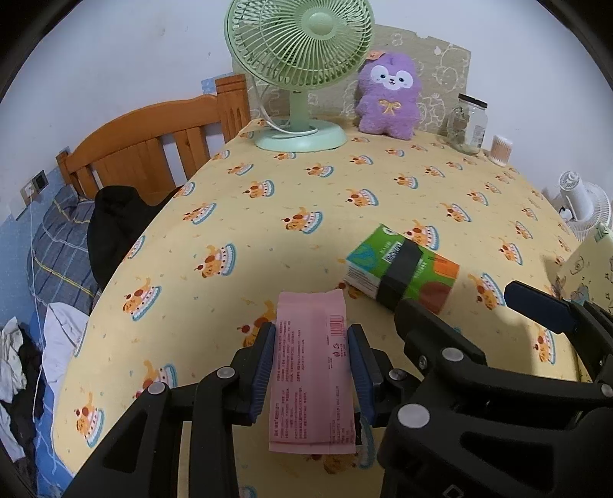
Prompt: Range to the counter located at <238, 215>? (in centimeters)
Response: 23.1 cm

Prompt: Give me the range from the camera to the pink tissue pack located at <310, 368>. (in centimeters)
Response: 10.7 cm

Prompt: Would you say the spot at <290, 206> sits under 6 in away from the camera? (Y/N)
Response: N

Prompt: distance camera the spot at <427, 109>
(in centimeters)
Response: 44.3 cm

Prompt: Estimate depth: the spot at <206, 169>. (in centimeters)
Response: 31.9 cm

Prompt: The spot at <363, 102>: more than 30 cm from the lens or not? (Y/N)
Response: Y

